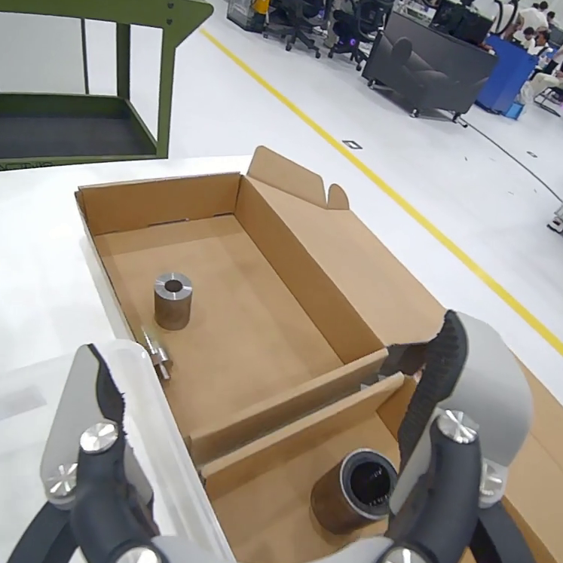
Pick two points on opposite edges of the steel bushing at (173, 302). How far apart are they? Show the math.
Physical span ≈ 6.0 cm
Opposite edges: (173, 273), (173, 330)
Apparent span = 330 − 273 = 57 px
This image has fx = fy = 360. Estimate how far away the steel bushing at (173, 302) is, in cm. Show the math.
Depth = focal length × physical span / apparent span = 360 × 6.0 / 57 = 37.9 cm
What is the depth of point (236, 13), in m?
3.755
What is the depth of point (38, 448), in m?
0.291
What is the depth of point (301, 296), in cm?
45.3
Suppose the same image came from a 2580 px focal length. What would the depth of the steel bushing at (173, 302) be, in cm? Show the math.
Depth = focal length × physical span / apparent span = 2580 × 6.0 / 57 = 271.6 cm
